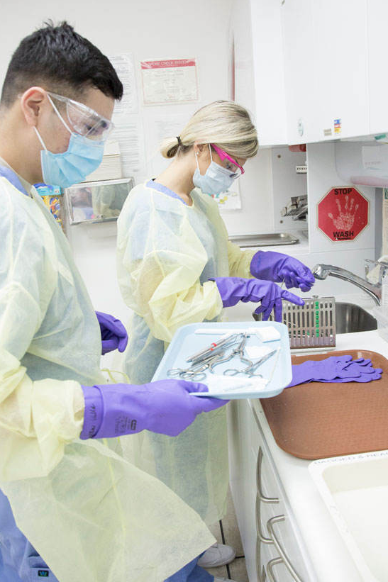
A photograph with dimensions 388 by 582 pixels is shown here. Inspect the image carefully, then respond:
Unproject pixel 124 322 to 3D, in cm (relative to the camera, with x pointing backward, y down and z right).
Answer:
(-248, 16, -36)

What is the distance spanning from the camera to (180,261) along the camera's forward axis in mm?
1267

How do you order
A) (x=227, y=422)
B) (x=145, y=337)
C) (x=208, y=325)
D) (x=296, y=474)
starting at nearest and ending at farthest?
(x=296, y=474), (x=208, y=325), (x=145, y=337), (x=227, y=422)

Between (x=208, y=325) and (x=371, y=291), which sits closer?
(x=208, y=325)

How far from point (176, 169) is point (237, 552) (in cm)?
138

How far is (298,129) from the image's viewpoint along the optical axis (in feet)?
5.57

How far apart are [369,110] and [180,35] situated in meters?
1.56

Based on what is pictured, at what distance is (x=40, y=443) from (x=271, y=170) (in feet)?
6.54

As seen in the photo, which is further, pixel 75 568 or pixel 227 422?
pixel 227 422

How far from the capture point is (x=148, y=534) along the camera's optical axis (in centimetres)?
104

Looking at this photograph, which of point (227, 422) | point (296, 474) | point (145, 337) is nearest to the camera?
point (296, 474)

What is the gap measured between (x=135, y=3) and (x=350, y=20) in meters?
1.51

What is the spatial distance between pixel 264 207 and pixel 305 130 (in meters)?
0.93

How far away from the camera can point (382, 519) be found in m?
0.79

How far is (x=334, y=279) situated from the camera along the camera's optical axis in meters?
1.95

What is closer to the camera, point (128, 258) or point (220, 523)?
point (128, 258)

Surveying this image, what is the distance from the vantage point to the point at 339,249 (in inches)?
78.1

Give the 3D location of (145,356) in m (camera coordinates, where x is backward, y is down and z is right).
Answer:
(-1.47, 0.20, -0.15)

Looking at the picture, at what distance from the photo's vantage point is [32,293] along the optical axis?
2.64 ft

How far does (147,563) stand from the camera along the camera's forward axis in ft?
3.41

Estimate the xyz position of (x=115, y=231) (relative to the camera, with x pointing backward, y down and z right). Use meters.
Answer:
(-2.55, -0.32, -0.42)

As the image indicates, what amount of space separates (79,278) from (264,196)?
1.67 m

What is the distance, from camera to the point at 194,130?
139 centimetres
